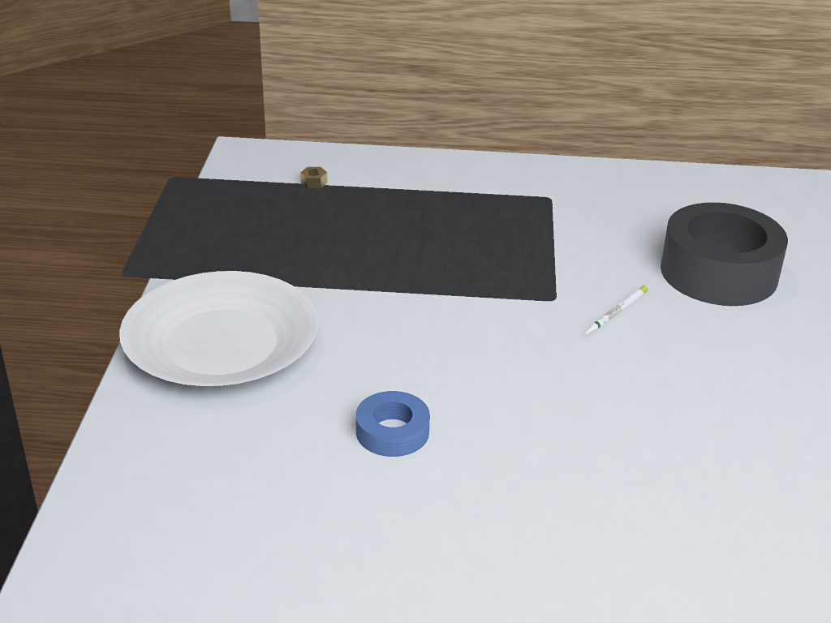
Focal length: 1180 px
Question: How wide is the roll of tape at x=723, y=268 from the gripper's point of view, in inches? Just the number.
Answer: 4.4

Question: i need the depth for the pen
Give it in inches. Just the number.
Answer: 43.5

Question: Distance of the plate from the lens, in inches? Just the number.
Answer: 42.1

